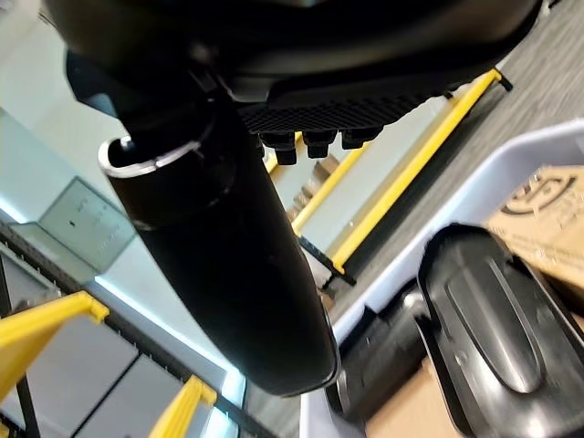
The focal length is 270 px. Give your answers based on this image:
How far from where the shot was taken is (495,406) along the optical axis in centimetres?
25.6

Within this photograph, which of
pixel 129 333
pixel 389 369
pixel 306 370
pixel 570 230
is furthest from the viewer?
pixel 129 333

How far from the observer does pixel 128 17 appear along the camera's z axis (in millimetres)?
41

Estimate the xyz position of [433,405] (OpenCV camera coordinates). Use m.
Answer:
(0.169, 0.213, 0.329)

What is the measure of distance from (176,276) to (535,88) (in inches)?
77.78

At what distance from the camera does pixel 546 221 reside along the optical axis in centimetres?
32.0

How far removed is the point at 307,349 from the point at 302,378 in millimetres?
11

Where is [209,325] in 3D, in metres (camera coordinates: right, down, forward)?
(-0.019, 0.022, 0.062)

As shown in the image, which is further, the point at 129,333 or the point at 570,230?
the point at 129,333

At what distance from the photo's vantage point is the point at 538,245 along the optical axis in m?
0.308

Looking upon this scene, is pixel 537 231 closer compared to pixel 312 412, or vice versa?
pixel 537 231

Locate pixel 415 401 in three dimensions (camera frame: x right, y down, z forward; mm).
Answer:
(160, 225, 356)

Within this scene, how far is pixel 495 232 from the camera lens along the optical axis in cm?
37.6

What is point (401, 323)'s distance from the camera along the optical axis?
0.437 m

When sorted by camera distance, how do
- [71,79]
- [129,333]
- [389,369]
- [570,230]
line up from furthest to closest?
[129,333], [389,369], [570,230], [71,79]

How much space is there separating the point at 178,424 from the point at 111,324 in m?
0.314

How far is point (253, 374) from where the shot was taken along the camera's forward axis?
2.84 inches

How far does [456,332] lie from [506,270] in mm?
95

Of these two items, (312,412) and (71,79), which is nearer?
(71,79)

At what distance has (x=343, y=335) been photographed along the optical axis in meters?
0.509

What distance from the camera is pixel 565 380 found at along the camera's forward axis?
0.233 meters

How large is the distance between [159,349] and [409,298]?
2.344 feet

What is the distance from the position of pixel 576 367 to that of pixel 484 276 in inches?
5.35
